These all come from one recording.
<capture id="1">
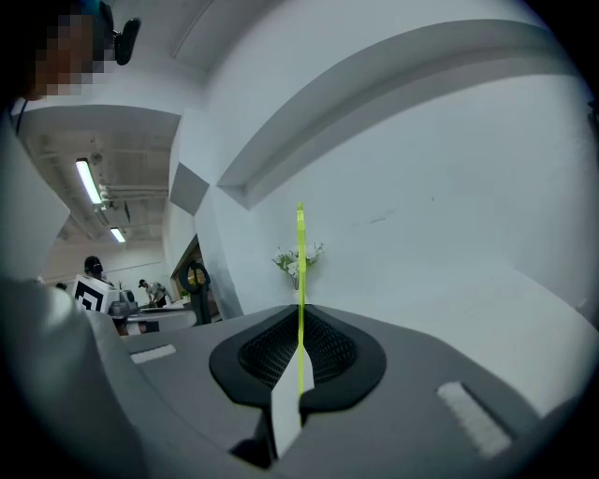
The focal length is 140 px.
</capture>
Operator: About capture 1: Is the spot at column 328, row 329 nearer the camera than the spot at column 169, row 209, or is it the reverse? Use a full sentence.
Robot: Of the spot at column 328, row 329 and the spot at column 169, row 209, nearest the camera position is the spot at column 328, row 329.
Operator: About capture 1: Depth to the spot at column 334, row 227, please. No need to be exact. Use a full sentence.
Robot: In camera coordinates, the spot at column 334, row 227 has a depth of 49 cm.
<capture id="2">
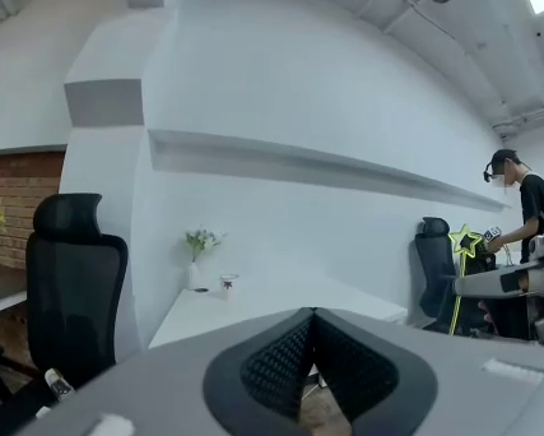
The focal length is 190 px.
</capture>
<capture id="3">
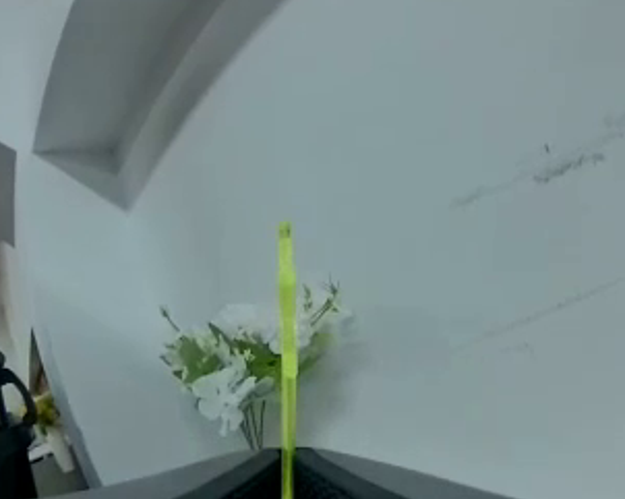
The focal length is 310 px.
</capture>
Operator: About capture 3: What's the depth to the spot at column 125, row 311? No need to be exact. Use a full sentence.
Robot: From where the picture was taken, the spot at column 125, row 311 is about 47 cm away.
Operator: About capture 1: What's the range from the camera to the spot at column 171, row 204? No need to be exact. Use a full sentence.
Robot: Relative to the camera, the spot at column 171, row 204 sits at a depth of 189 cm.
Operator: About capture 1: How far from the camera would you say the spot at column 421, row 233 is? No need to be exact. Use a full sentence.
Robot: The depth of the spot at column 421, row 233 is 33 cm.
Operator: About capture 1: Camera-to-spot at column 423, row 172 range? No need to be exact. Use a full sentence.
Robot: Along the camera's viewing axis, the spot at column 423, row 172 is 30 cm out.
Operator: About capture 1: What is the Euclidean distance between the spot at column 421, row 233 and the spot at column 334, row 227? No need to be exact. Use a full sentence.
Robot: The spot at column 334, row 227 lies at a distance from the spot at column 421, row 233 of about 27 cm.
